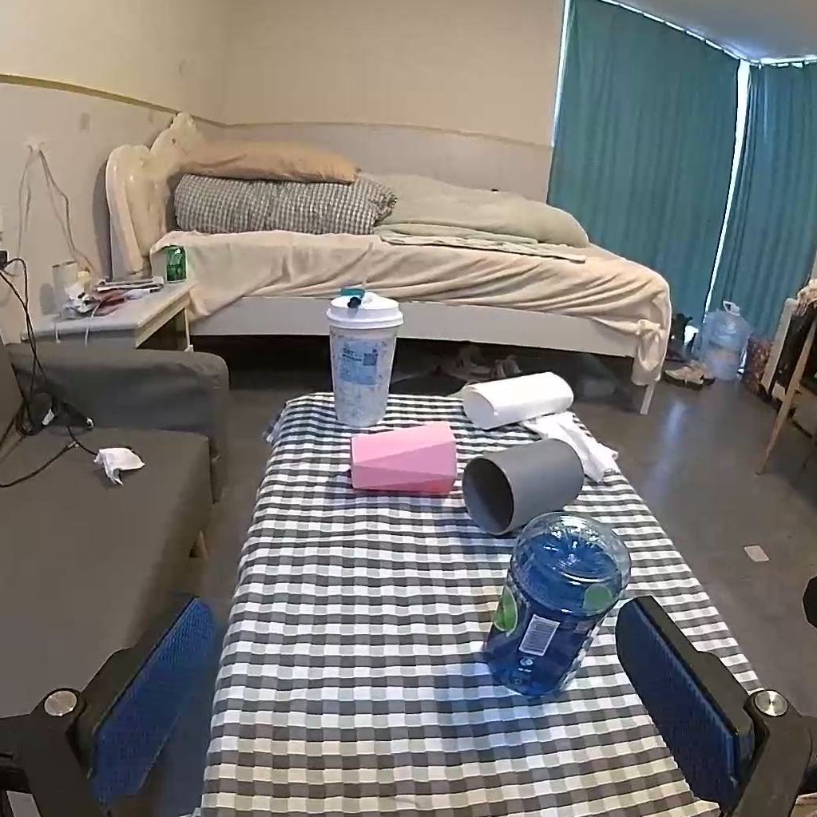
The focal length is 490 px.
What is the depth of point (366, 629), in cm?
33.2
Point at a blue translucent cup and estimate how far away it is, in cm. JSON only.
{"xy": [555, 607], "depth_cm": 25.0}
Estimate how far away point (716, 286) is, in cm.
320.6
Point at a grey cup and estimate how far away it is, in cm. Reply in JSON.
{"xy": [520, 484], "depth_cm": 40.4}
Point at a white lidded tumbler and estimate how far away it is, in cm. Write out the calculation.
Position in the image: (365, 362)
Endpoints: (330, 354), (392, 367)
Apparent size = sqrt((392 - 330)^2 + (367 - 354)^2) = 63 px
Actual size ≈ 7.2 cm
Depth = focal length * actual size / apparent size = 490 * 7.2 / 63 = 56.0 cm
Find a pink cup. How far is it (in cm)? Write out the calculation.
Position in the image: (403, 458)
Endpoints: (349, 458), (456, 458)
Apparent size = 456 - 349 = 107 px
Actual size ≈ 9.9 cm
Depth = focal length * actual size / apparent size = 490 * 9.9 / 107 = 45.3 cm
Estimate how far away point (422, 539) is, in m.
0.419
